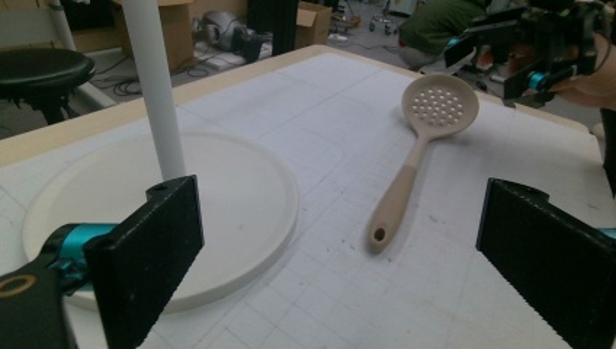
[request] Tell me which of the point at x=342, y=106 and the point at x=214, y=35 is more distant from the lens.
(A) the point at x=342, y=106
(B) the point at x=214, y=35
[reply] (B) the point at x=214, y=35
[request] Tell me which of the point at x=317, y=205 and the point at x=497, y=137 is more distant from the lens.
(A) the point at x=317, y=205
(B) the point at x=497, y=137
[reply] (B) the point at x=497, y=137
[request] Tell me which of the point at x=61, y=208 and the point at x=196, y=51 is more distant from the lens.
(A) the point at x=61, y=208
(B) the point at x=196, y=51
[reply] (B) the point at x=196, y=51
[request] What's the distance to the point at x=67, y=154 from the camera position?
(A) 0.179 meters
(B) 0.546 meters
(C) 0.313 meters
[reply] (C) 0.313 meters
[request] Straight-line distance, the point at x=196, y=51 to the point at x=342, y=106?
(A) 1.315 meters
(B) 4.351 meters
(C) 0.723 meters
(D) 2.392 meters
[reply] (D) 2.392 meters
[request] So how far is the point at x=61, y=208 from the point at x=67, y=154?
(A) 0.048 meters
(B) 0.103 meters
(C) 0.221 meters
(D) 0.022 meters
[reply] (B) 0.103 meters
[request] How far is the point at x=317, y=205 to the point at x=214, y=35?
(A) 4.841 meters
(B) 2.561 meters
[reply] (B) 2.561 meters
